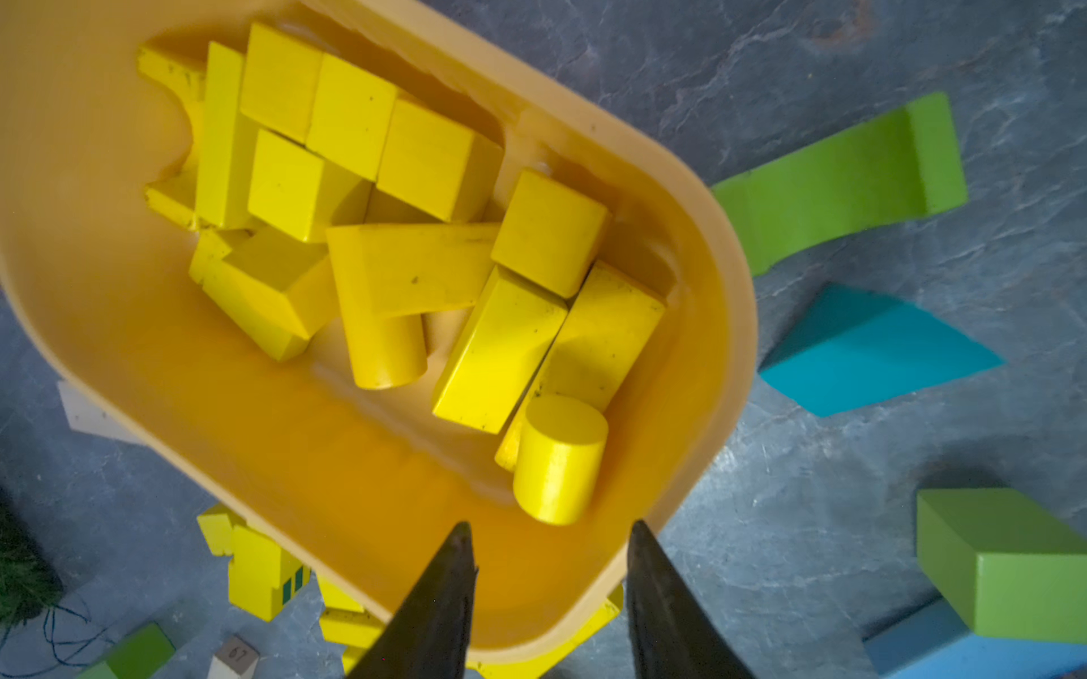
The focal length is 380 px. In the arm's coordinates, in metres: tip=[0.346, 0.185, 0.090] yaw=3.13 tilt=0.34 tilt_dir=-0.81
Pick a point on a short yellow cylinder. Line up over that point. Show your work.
Short yellow cylinder: pixel (559, 458)
Where the gripper would land: (571, 474)
Offset right in the picture ≈ -0.004 m
Offset up in the picture ≈ 0.006 m
Picture right, in the arm's axes = (cos(yaw), sin(yaw)) = (cos(3.13), sin(3.13)) = (-1.000, 0.012)
Picture up, in the arm's axes = (-sin(yaw), cos(yaw)) = (-0.012, -1.000)
Move = offset right × picture right + offset up × picture up = -0.004 × (-1.000, 0.012) + 0.006 × (-0.012, -1.000) = (0.004, -0.006) m
Target = tip + move = (0.346, 0.185) + (0.004, -0.006) = (0.350, 0.179) m
Distance to move = √(0.004² + (-0.006)²) = 0.007 m
Lined up before moving (within 0.02 m)? 0.007 < 0.02, so yes
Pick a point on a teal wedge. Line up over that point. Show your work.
Teal wedge: pixel (871, 352)
Where the gripper would land: (571, 474)
Offset right in the picture ≈ 0.087 m
Offset up in the picture ≈ 0.040 m
Picture right, in the arm's axes = (cos(yaw), sin(yaw)) = (cos(3.13), sin(3.13)) = (-1.000, 0.012)
Picture up, in the arm's axes = (-sin(yaw), cos(yaw)) = (-0.012, -1.000)
Move = offset right × picture right + offset up × picture up = 0.087 × (-1.000, 0.012) + 0.040 × (-0.012, -1.000) = (-0.087, -0.039) m
Target = tip + move = (0.346, 0.185) + (-0.087, -0.039) = (0.259, 0.146) m
Distance to move = √((-0.087)² + (-0.039)²) = 0.095 m
Lined up before moving (within 0.02 m)? 0.095 ≥ 0.02, so no
